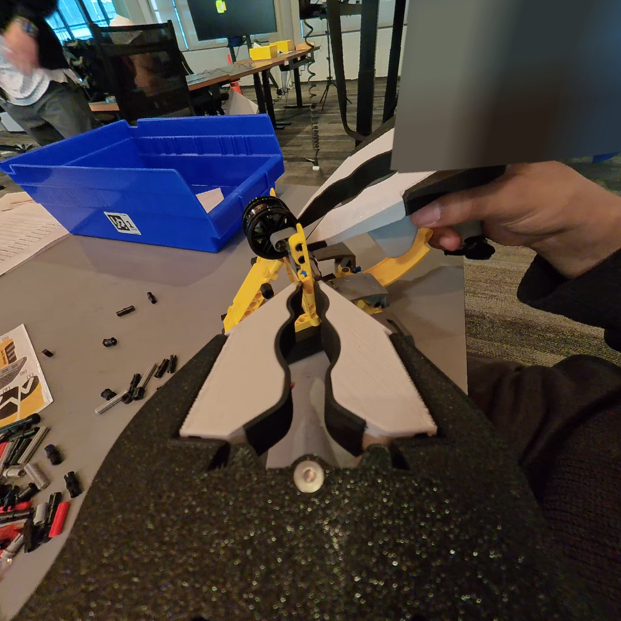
What is the depth value of point (38, 212) (cm)? 46.0
Between point (220, 257) and point (469, 313), which is nearer the lens? point (220, 257)
How far does point (303, 242) lie from the point of view of this shot (cm)? 13.4
Can you tell how far point (210, 358) is from the camera (cm)? 8.5
Give me the range from the camera to point (7, 528). (in cm) 14.9
Give me the range from the camera to point (43, 22). (in cm) 111.6
